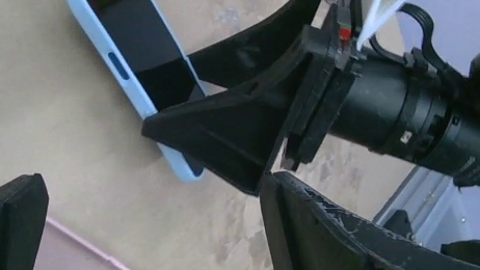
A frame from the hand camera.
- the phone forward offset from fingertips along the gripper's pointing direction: 5.6 in.
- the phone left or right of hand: Left.
